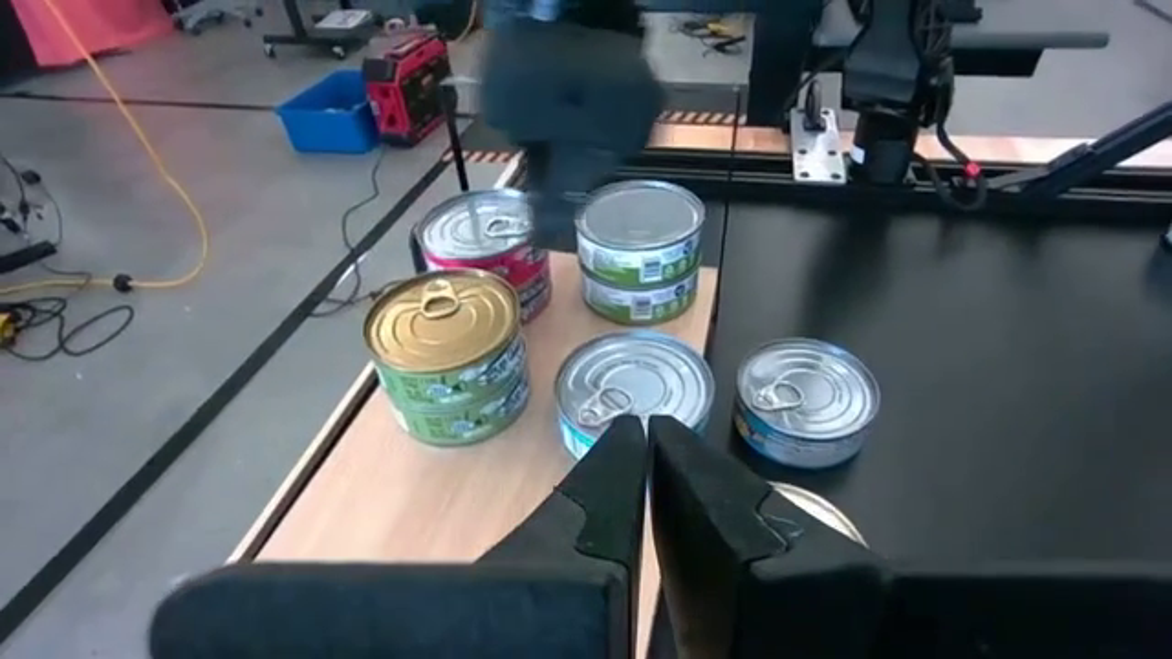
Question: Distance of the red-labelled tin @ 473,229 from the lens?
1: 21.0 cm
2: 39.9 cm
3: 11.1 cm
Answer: 2: 39.9 cm

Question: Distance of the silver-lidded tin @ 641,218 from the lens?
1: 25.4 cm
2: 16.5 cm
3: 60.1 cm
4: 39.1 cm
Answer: 4: 39.1 cm

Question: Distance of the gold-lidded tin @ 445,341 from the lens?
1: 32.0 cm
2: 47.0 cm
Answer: 1: 32.0 cm

